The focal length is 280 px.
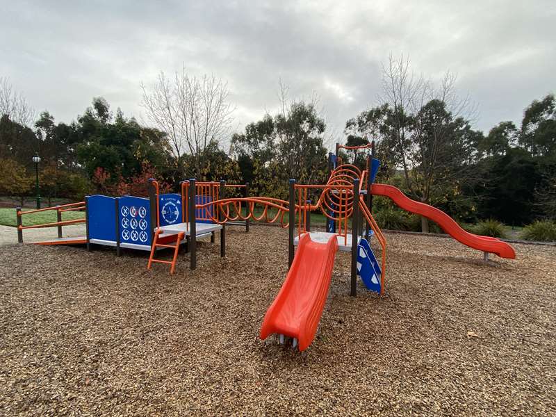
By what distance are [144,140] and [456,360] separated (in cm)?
1520

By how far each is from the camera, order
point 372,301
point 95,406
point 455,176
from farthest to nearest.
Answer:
point 455,176 > point 372,301 > point 95,406

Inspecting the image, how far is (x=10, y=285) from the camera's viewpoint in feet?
12.5

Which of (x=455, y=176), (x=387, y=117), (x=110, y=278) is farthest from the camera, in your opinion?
(x=387, y=117)

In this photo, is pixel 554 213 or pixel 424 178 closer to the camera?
pixel 424 178

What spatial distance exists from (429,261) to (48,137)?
112ft

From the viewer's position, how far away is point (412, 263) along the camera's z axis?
528 cm

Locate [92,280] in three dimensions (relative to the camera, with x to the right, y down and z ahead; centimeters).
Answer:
(-279, 108, 413)

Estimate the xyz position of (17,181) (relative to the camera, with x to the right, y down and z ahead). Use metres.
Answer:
(-13.47, -1.42, 14.20)

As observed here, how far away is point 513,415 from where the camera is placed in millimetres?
1729

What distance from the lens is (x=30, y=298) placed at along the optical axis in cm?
342

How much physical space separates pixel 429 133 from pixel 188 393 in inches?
426

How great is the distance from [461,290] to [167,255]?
16.9 feet

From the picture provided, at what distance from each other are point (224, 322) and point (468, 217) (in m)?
12.8

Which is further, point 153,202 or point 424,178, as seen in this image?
point 424,178

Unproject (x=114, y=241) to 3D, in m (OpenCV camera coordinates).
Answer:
(-3.24, 0.65, 5.45)

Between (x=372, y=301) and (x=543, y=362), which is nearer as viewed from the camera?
(x=543, y=362)

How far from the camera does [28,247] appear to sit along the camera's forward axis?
5750 mm

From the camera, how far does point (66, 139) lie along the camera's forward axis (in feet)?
89.0

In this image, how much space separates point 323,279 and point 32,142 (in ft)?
95.3

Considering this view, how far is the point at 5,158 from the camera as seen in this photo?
16828mm

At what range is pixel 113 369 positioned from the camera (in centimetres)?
212

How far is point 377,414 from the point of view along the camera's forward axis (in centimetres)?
172
